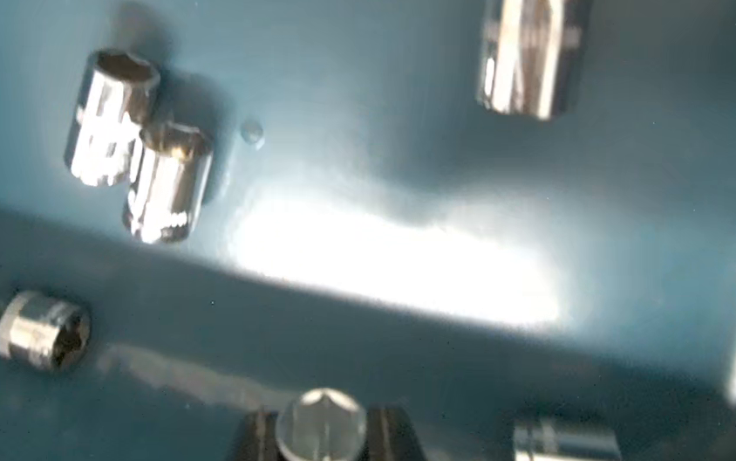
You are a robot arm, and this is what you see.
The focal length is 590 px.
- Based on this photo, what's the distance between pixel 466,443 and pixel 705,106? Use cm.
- 8.7 cm
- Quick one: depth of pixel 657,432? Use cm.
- It's about 13.9 cm away.
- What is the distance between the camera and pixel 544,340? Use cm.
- Roughly 13.5 cm from the viewpoint.
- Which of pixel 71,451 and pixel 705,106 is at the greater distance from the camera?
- Pixel 71,451, it's more distant.
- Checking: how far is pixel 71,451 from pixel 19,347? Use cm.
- They're about 2.9 cm apart.
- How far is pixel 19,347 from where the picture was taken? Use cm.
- About 15.5 cm.
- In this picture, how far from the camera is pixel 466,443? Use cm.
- Roughly 15.0 cm from the viewpoint.
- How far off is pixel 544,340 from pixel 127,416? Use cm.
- It's about 10.5 cm.
